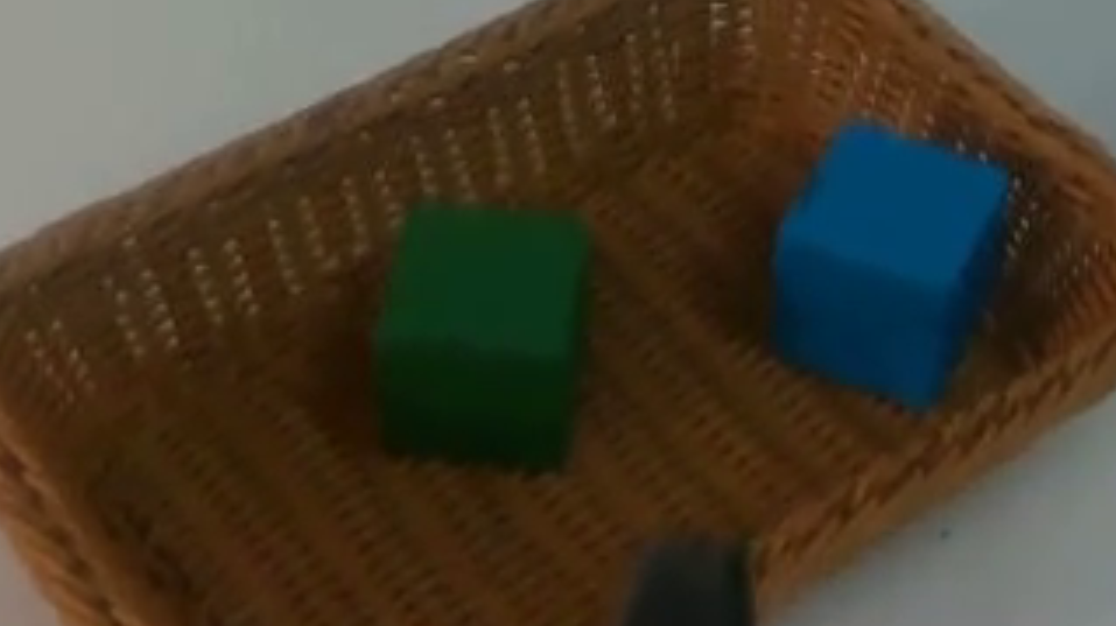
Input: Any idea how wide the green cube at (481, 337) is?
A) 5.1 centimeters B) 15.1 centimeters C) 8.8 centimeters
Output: A
